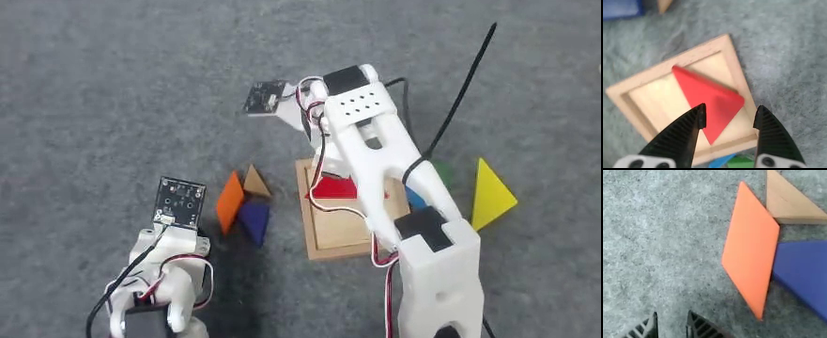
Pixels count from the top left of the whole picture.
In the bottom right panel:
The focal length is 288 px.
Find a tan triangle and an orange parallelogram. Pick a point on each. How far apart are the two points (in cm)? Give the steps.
Tan triangle: pixel (794, 203), depth ≈ 14.8 cm
Orange parallelogram: pixel (750, 248), depth ≈ 14.9 cm
Gap across the image ≈ 3.2 cm
Depth gap = 14.9 - 14.8 = 0.1 cm
Straight-line distance = √(gap across the image² + depth gap²) = √(3.2² + 0.1²) = 3.2 cm
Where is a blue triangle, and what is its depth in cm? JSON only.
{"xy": [813, 280], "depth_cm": 13.9}
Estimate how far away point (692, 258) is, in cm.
16.1
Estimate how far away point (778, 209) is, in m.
0.149
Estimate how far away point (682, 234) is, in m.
0.165
